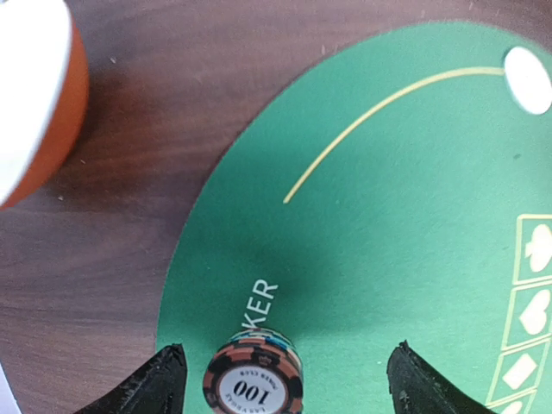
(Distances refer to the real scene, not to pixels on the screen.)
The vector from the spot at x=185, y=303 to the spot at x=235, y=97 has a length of 0.105 m.
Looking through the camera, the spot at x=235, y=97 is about 0.135 m away.
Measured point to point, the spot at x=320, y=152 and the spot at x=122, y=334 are 0.144 m apart.
